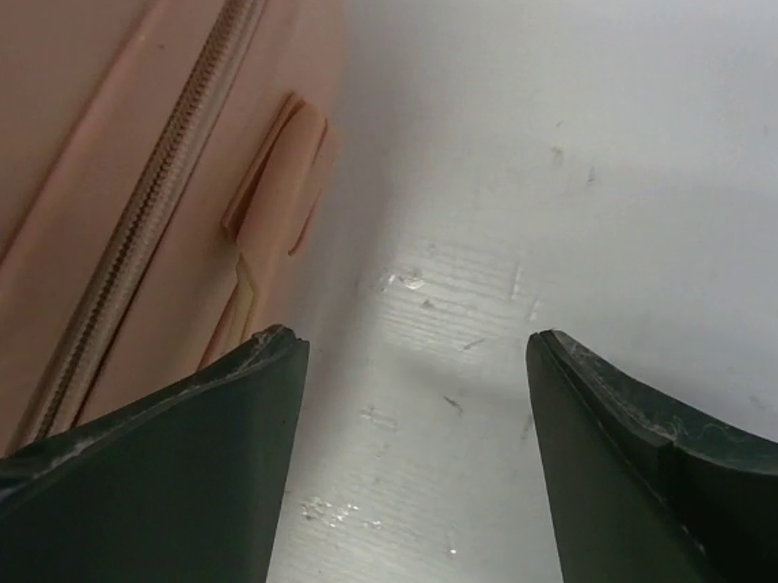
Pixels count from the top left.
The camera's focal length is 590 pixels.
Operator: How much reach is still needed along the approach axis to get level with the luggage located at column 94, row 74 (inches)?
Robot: Roughly 0.8 inches.
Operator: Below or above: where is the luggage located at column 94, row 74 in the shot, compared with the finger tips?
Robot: Above.
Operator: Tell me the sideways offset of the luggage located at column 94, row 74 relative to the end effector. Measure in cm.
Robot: Left: 6.1 centimetres.
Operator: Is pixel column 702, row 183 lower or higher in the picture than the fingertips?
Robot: Higher.
